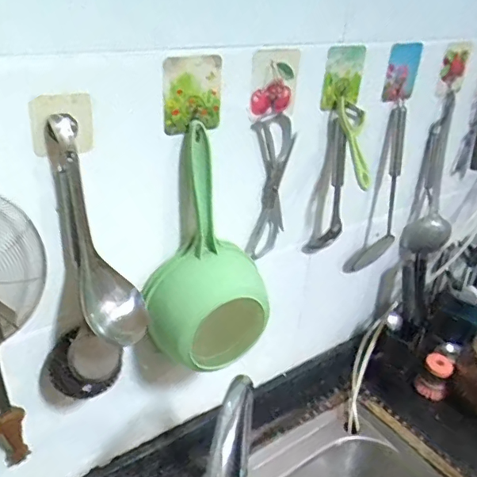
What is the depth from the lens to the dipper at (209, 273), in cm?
58.9
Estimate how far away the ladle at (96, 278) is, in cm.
49.5
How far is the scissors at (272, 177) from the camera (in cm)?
66.8
